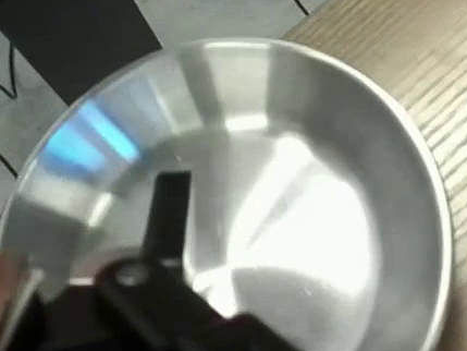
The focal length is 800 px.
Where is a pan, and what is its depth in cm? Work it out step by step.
Position in the image: (315, 252)
Edges: (48, 134), (451, 251)
Apparent span = √((451 − 48)² + (251 − 134)²) = 420 px
True span ≈ 13.5 cm
Distance = focal length × true span / apparent span = 800 × 13.5 / 420 = 25.7 cm
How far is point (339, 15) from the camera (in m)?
0.293
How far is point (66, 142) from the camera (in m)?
0.268
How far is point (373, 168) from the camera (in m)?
0.252
